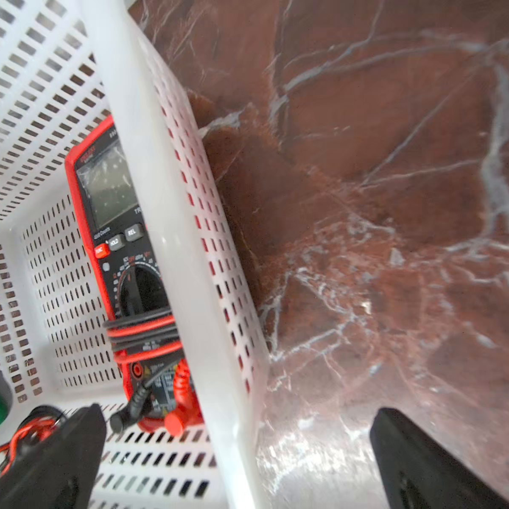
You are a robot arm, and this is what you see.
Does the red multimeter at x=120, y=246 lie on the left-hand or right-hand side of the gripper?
Left, as far as I can tell.
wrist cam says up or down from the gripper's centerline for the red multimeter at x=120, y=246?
Should be up.
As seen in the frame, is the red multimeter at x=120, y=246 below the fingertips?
No.
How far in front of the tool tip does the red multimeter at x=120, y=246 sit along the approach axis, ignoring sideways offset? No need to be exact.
9cm more.
